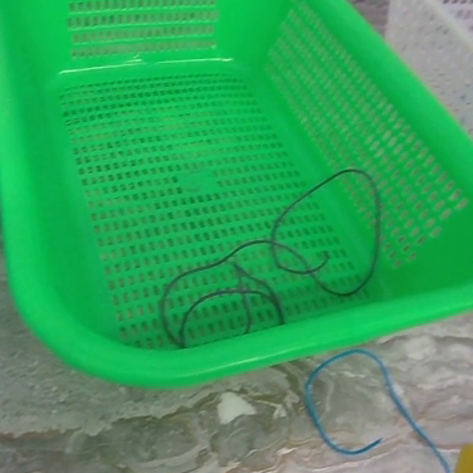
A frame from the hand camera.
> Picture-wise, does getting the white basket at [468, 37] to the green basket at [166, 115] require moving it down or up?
Down.
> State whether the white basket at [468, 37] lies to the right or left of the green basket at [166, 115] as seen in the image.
Right.
